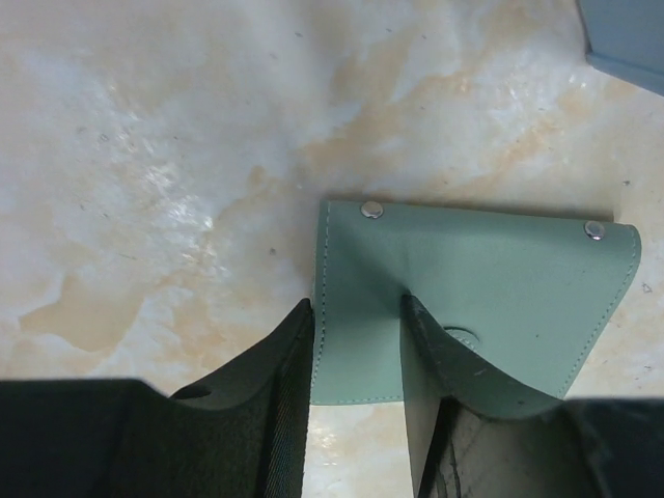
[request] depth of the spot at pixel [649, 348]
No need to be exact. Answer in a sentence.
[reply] The z-distance from the camera to the spot at pixel [649, 348] is 0.18 meters.
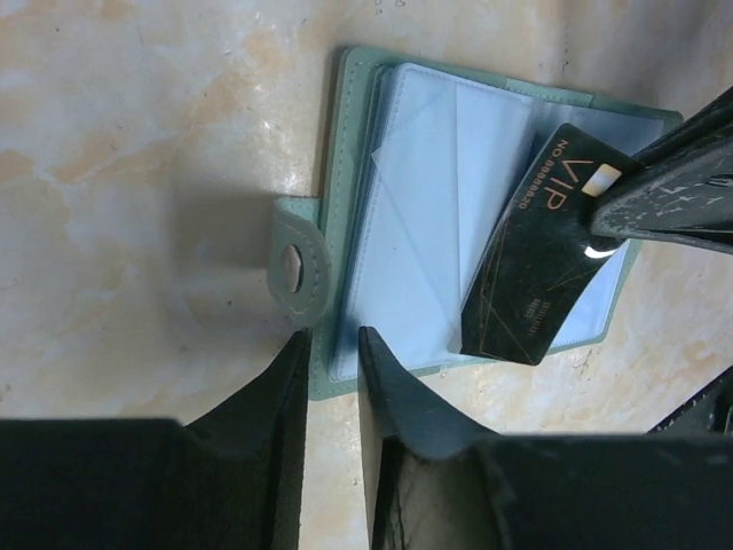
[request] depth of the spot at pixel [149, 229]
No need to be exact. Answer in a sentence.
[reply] The z-distance from the camera to the spot at pixel [149, 229] is 0.12 meters.
